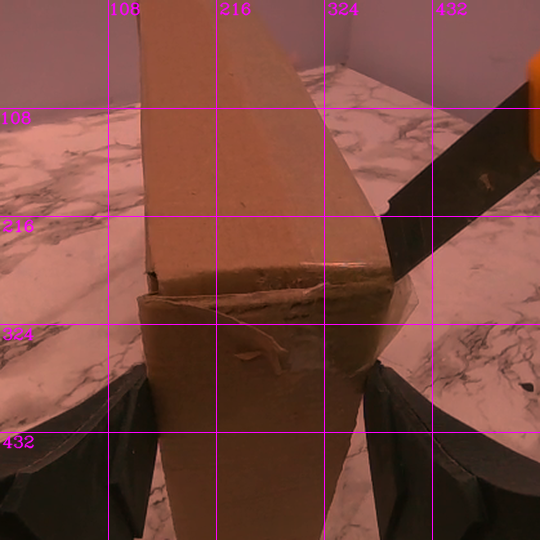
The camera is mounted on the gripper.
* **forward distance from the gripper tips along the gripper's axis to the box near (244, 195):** 3.4 cm
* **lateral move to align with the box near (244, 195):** Left: 0.5 cm
